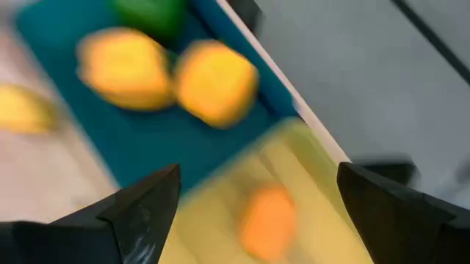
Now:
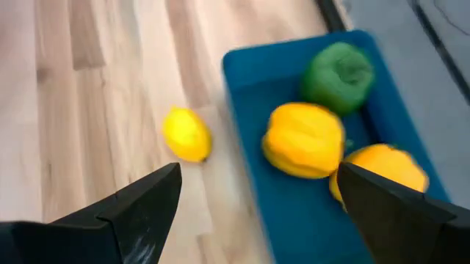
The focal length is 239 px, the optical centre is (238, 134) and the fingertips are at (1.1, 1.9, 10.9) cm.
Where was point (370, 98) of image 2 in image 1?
[192, 1]
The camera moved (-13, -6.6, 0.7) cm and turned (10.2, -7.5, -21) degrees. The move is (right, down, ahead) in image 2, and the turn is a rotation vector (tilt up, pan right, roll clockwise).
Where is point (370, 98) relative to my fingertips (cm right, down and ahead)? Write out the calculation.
Same point in image 1: (192, 1)
Lens distortion: small
With the camera's turn undone = (192, 1) rotated by (-10.2, 7.5, 21) degrees = (265, 50)
Shift in x = 265 - 370 = -105 px
Pixels from centre = 265 - 238 = 27 px
Depth = (focal length * move right - pixels from centre * move ahead) / shift = (239 * (-13) - 27 * 0.7) / (-105) = (-3107 - 18.9) / (-105) = -3125.9 / (-105) = 29.8 cm
Right of the camera: about 16.6 cm
Down from the camera: about -4.6 cm
From the fingertips = (right, down, depth) - fingertips = (16.6, -4.6, 29.8) - (1.1, 1.9, 10.9) = (15.5, -6.5, 18.9) cm
Would closing now pinch that exact spot? no
